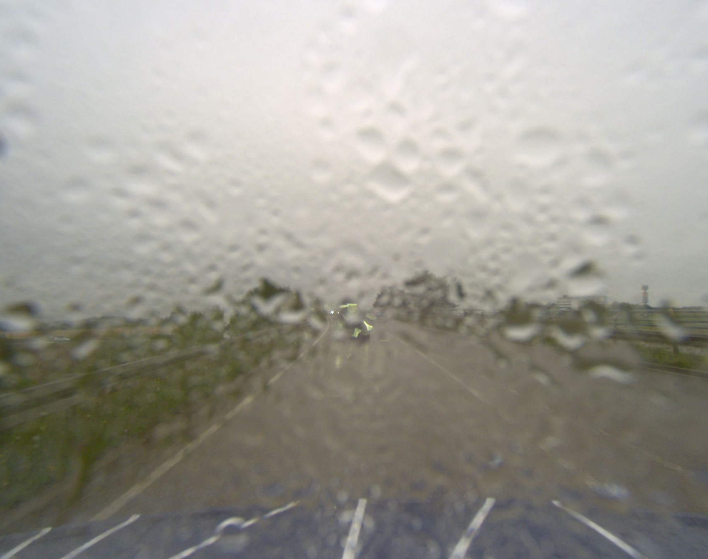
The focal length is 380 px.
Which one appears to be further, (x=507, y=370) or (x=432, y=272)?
(x=432, y=272)

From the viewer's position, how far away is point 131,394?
483cm

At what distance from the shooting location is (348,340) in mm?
17974

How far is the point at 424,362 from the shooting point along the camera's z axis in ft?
33.9

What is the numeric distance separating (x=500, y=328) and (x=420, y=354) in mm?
9096

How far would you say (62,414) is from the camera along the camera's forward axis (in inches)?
148

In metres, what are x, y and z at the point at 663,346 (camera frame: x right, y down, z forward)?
(7.86, 1.69, 9.28)

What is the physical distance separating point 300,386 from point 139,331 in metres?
19.1

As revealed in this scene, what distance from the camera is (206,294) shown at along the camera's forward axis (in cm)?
835

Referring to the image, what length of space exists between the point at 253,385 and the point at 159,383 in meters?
2.88

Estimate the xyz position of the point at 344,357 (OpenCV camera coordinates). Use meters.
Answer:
(-0.31, 2.54, 12.13)

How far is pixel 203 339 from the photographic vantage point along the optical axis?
49.3 ft

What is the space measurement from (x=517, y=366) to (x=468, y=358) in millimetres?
1668

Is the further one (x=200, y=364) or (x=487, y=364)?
(x=487, y=364)

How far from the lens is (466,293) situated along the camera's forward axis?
48.5 meters

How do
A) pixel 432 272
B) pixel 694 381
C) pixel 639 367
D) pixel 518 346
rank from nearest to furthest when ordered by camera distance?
pixel 694 381 < pixel 639 367 < pixel 518 346 < pixel 432 272

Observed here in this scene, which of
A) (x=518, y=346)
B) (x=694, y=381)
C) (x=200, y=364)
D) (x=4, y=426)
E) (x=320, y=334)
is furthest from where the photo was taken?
(x=320, y=334)

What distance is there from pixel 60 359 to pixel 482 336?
81.2 metres

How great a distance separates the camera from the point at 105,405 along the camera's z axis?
4.34m

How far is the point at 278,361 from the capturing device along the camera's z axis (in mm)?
10836

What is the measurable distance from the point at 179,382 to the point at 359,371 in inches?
176

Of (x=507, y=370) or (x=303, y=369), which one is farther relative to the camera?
(x=303, y=369)

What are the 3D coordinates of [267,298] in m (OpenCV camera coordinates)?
(-8.12, 1.85, 35.81)
